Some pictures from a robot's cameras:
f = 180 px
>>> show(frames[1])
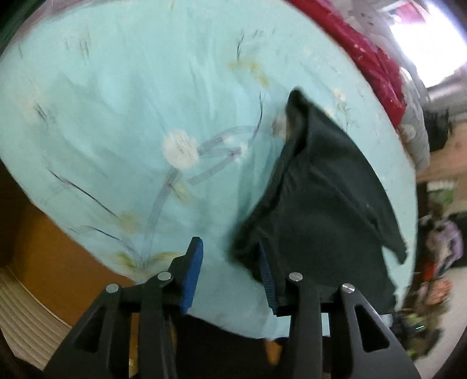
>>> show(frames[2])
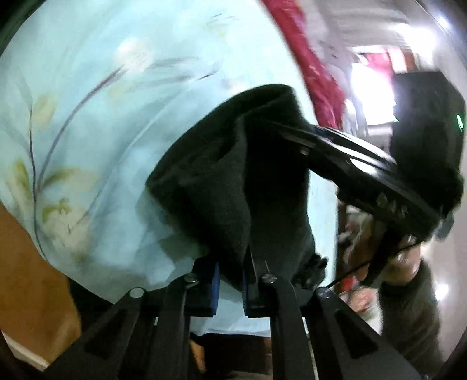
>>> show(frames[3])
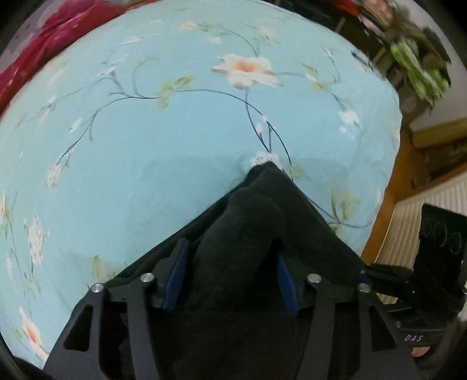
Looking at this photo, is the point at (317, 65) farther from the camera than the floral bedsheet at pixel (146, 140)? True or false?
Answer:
true
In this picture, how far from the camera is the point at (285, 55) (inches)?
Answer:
10.2
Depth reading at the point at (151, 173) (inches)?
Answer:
7.1
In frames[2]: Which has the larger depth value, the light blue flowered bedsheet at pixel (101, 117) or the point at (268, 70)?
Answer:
point at (268, 70)
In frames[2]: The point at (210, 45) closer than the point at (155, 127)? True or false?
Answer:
false
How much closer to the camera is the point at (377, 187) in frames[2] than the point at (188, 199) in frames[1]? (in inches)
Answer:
2.6
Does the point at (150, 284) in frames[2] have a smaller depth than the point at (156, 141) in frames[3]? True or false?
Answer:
true
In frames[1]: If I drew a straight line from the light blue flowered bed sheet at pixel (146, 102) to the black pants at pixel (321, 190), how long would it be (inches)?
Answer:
8.0
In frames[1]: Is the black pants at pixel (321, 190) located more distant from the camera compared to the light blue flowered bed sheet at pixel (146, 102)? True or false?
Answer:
true
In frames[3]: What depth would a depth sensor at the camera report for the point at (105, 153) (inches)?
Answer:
7.1
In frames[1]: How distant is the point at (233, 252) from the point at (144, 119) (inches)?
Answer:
5.6
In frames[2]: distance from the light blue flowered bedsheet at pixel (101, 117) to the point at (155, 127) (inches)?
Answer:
1.8
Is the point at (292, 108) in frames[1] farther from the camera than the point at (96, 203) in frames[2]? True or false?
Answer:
true
